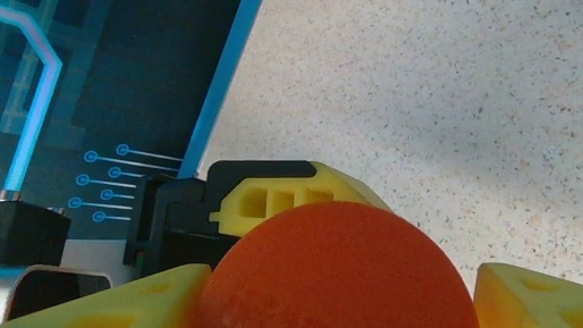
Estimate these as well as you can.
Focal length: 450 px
how far r the fingers from the orange cap located at x=330, y=300
a) 31 mm
b) 14 mm
b)

